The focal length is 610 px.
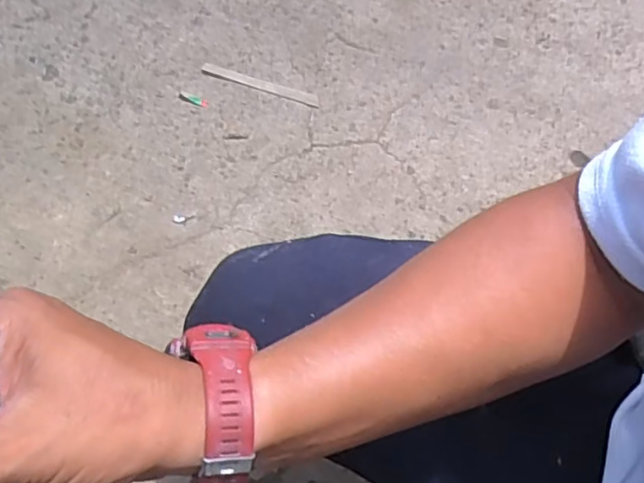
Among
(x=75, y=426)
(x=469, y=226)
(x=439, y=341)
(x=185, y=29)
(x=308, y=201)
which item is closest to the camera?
(x=75, y=426)

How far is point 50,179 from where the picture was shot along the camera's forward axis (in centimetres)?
89.3

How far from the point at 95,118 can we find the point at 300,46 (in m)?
0.344

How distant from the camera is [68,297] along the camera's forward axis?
0.825 m

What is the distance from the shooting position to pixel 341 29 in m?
1.006

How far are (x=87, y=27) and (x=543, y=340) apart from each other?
0.954 metres

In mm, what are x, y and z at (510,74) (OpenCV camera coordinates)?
(302, -268, 974)

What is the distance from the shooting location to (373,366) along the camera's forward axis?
0.283 meters

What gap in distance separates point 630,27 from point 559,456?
867 mm

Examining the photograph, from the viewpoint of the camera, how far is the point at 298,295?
1.532 ft

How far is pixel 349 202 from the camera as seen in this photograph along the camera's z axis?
0.877 m

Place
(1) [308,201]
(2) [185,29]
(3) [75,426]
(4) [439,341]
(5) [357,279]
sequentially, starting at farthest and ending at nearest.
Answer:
(2) [185,29] > (1) [308,201] > (5) [357,279] > (4) [439,341] > (3) [75,426]

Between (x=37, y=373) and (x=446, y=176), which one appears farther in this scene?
(x=446, y=176)

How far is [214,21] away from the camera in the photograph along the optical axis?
1.013m

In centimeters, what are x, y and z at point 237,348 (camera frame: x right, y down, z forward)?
(-4.0, 5.1, 28.7)

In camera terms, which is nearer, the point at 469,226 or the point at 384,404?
the point at 384,404

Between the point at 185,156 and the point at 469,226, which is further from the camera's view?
the point at 185,156

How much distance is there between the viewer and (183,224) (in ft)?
2.830

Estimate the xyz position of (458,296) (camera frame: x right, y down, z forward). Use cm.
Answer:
(6.6, 2.7, 29.5)

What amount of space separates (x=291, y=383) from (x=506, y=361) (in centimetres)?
10.7

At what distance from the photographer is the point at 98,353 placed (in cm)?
25.0

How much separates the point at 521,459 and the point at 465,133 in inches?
23.69

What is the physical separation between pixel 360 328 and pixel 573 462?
0.228 m
